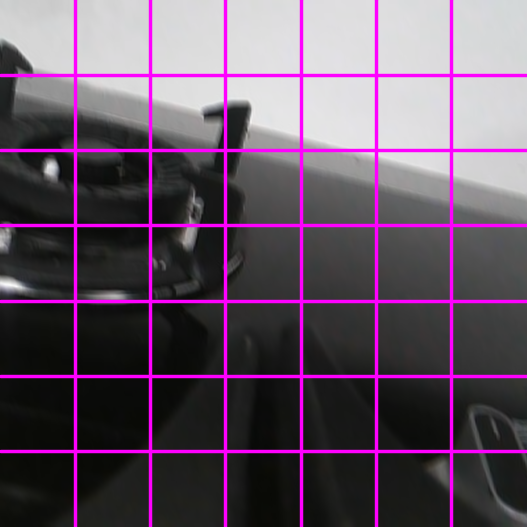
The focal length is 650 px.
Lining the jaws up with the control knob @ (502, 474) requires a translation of 65 millimeters right and 68 millimeters down.
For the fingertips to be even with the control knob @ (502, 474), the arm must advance 45 millimeters.
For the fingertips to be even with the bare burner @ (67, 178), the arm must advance 209 millimeters.
